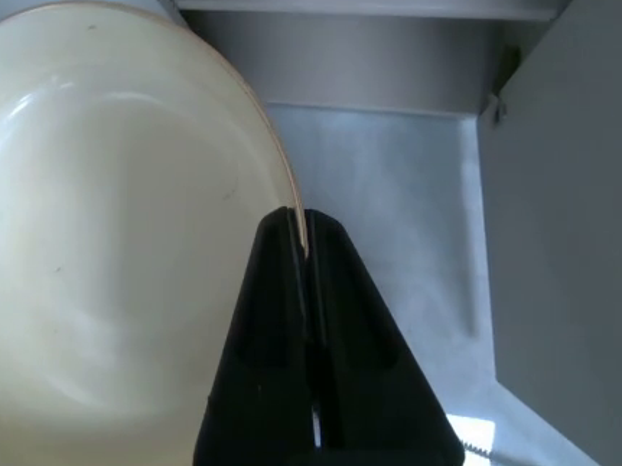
Q1. What's the 3D distance the surface at (592, 205) to the surface at (370, 56)? Answer in a sentence.
A1. Between the surface at (592, 205) and the surface at (370, 56), the distance is 47.7 centimetres.

Q2. Depth of the surface at (465, 192) from the viewer? Answer in a sentence.
A2. Along the camera's viewing axis, the surface at (465, 192) is 88.1 centimetres out.

Q3. Judging from the image, how far is the surface at (322, 147) from the surface at (465, 192)? Answer in a sentence.
A3. The Euclidean distance from the surface at (322, 147) to the surface at (465, 192) measures 27.4 centimetres.

Q4. Estimate the camera's range to the surface at (573, 267). Answer in a sentence.
A4. Relative to the camera, the surface at (573, 267) sits at a depth of 48.5 centimetres.

Q5. Compare the surface at (536, 117) with the surface at (370, 56): which one is closer to the camera? Answer in a sentence.
A5. Of the surface at (536, 117) and the surface at (370, 56), nearest the camera position is the surface at (536, 117).

Q6. Which is at less depth: the surface at (322, 147) or the surface at (592, 205)? Answer in a sentence.
A6. Measured from the camera, the closer of the surface at (322, 147) and the surface at (592, 205) is the surface at (592, 205).

Q7. distance camera the surface at (400, 261)
Answer in a sentence.
A7. The camera sees the surface at (400, 261) at a depth of 88.7 centimetres.

Q8. What's the as-the-crow-flies distance from the surface at (400, 261) to the surface at (536, 117)? Answer in a sentence.
A8. The estimated distance from the surface at (536, 117) to the surface at (400, 261) is 39.0 centimetres.

